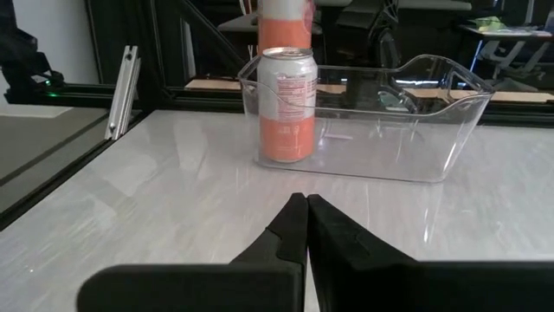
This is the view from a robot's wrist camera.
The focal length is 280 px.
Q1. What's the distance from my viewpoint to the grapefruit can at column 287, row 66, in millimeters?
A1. 270 millimeters

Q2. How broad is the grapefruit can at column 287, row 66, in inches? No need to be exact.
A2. 2 inches

